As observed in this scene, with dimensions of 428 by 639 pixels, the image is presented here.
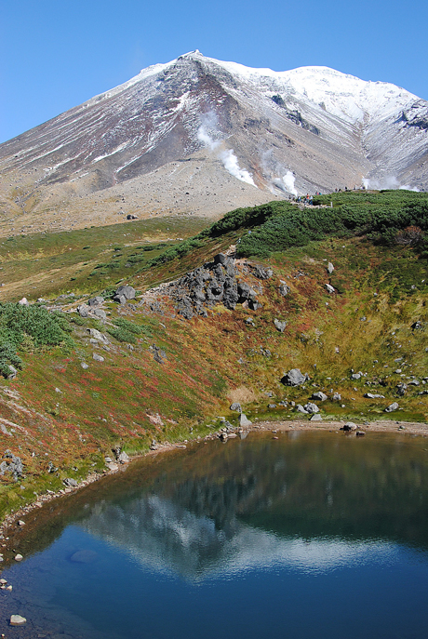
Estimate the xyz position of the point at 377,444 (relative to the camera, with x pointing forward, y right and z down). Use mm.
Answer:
(33625, 10904, 8326)

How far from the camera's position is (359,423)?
124 ft

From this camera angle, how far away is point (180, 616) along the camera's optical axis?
1647 cm

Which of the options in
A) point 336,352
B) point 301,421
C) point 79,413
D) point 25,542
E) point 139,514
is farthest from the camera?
point 336,352

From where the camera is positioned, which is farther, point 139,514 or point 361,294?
point 361,294

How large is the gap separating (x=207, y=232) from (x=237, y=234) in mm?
10839

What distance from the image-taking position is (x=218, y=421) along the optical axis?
3734 cm

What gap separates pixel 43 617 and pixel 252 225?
62.0 m

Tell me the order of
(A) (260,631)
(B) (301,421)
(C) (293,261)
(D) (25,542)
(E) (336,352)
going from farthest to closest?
(C) (293,261)
(E) (336,352)
(B) (301,421)
(D) (25,542)
(A) (260,631)

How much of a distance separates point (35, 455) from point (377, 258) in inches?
1802

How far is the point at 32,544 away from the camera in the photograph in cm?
1989

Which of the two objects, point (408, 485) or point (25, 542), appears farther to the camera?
point (408, 485)

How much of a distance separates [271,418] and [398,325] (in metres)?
17.9

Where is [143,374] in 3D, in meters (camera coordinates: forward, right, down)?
(37.03, -5.17, 4.04)

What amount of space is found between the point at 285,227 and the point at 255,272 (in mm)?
13753

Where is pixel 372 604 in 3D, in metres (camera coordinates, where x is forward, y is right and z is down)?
(17.30, 5.45, 9.78)

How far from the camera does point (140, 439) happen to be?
3125 cm

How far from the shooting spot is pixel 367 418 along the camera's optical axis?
38656 millimetres

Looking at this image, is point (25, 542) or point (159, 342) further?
point (159, 342)

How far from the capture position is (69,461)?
26.3 metres

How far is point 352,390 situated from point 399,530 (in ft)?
69.5

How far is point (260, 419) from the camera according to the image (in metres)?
39.0

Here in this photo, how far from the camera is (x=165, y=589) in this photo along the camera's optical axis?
18.2m
